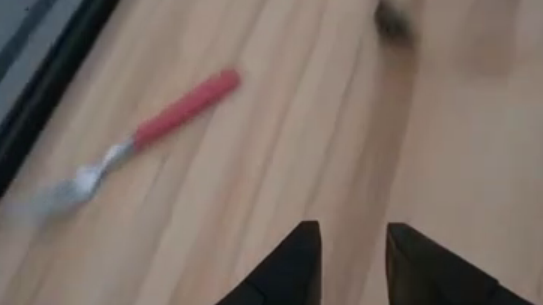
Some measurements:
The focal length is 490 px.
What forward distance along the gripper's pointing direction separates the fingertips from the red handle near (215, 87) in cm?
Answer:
about 27.7 cm
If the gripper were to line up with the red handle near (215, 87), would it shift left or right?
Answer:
left
